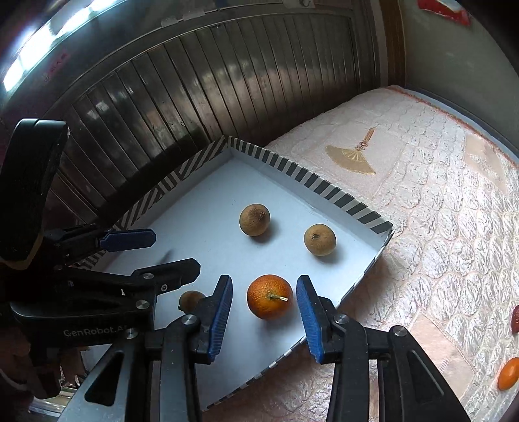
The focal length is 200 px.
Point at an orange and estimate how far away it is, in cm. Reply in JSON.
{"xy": [269, 295], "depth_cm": 12.0}
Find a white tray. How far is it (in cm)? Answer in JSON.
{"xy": [193, 221], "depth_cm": 21.4}
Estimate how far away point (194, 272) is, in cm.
14.0
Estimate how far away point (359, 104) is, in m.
0.287
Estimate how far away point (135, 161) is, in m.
0.216
